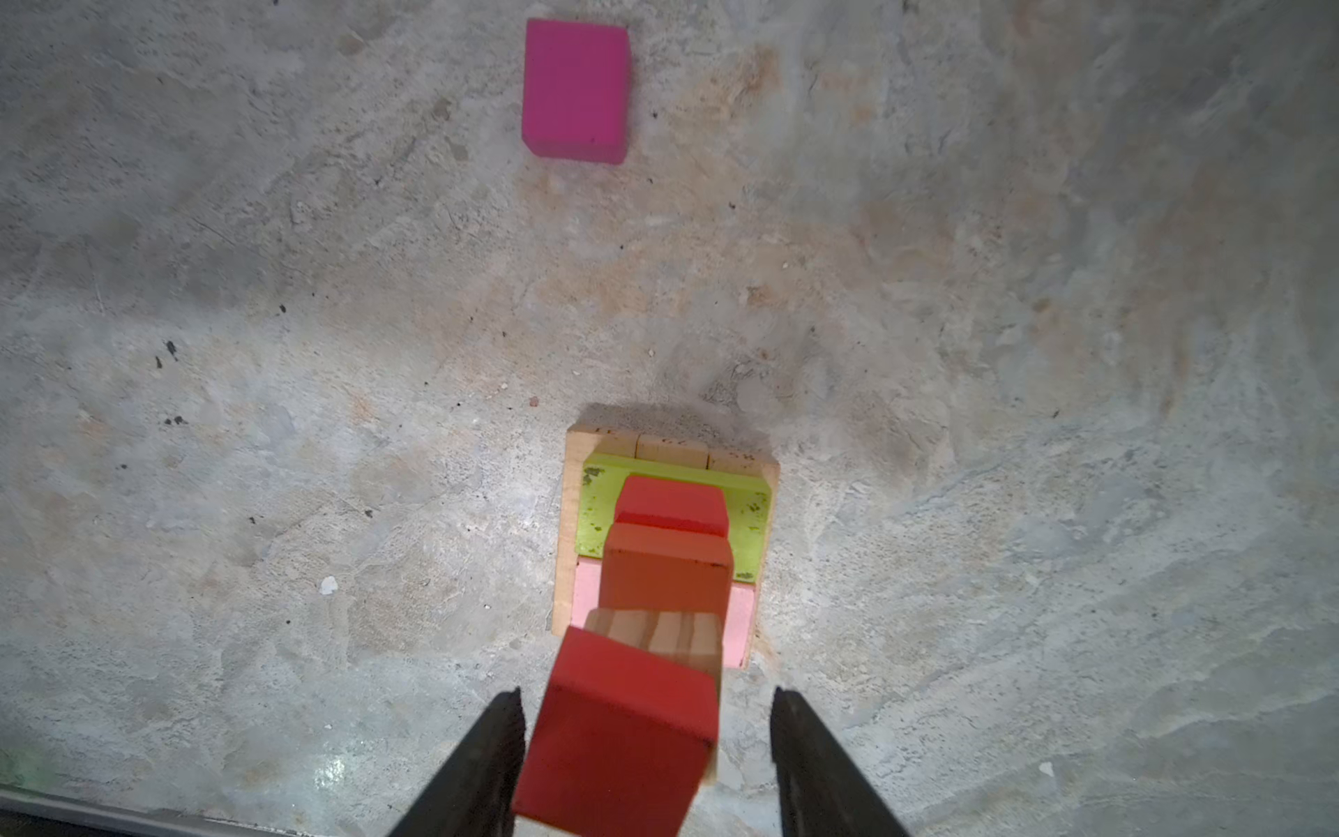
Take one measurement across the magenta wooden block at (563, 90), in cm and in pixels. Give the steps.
True span ≈ 3.2 cm
Edge pixels: (523, 88), (630, 95)
Apparent span = √((630 - 523)² + (95 - 88)²) = 107 px
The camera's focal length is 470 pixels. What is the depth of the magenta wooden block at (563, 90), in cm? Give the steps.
Distance from the camera = focal length · true span / apparent span = 470 · 3.2 / 107 = 14.1 cm
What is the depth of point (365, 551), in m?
0.193
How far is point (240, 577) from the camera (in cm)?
20.0
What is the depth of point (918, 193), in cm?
15.2
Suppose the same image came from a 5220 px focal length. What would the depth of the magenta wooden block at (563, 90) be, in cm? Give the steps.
Distance from the camera = focal length · true span / apparent span = 5220 · 3.2 / 107 = 156.1 cm
